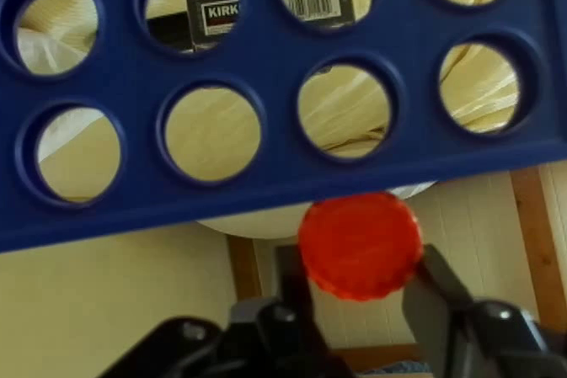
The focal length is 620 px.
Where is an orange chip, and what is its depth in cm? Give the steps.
Position in the image: (358, 236)
Edge pixels: (302, 258), (421, 238)
Span in the image = √((421 − 302)² + (258 − 238)²) = 121 px
True span ≈ 3.0 cm
Distance = focal length × true span / span in the image = 620 × 3.0 / 121 = 15.4 cm
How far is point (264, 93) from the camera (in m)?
0.153
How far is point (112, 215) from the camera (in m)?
0.156
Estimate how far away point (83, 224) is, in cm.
15.6
